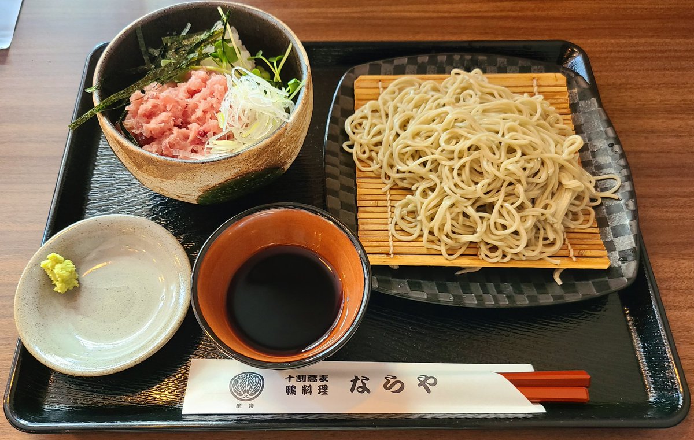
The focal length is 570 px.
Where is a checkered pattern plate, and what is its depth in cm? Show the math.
Pixel: (497, 278)
Edge pixels: (328, 131), (636, 253)
Span in pixels = √((636 - 328)² + (253 - 131)²) = 331 px
Actual span ≈ 21.5 cm
Distance from the camera = focal length × actual span / span in pixels = 570 × 21.5 / 331 = 37.0 cm
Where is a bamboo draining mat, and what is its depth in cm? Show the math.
Pixel: (433, 257)
Edge pixels: (358, 192), (593, 224)
Span in pixels = √((593 - 358)² + (224 - 192)²) = 237 px
Actual span ≈ 15.7 cm
Distance from the camera = focal length × actual span / span in pixels = 570 × 15.7 / 237 = 37.8 cm
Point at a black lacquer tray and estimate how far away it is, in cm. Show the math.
Pixel: (388, 322)
Edge pixels: (48, 235), (669, 332)
Span in pixels = √((669 - 48)² + (332 - 235)²) = 629 px
Actual span ≈ 37.4 cm
Distance from the camera = focal length × actual span / span in pixels = 570 × 37.4 / 629 = 33.9 cm
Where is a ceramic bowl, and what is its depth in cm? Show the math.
Pixel: (259, 239)
Edge pixels: (191, 295), (368, 260)
Span in pixels = √((368 - 191)² + (295 - 260)²) = 180 px
Actual span ≈ 9.6 cm
Distance from the camera = focal length × actual span / span in pixels = 570 × 9.6 / 180 = 30.4 cm
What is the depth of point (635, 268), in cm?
35.1
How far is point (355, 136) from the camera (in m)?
0.407
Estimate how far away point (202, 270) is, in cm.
29.5
